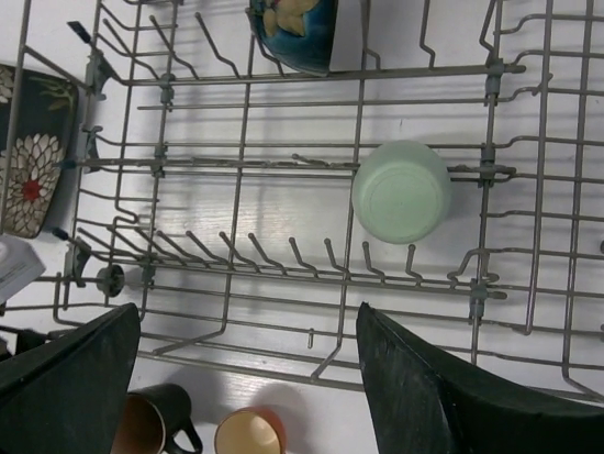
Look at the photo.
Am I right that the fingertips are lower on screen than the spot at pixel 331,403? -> no
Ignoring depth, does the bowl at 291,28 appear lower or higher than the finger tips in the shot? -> higher
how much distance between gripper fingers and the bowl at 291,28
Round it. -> 27 cm
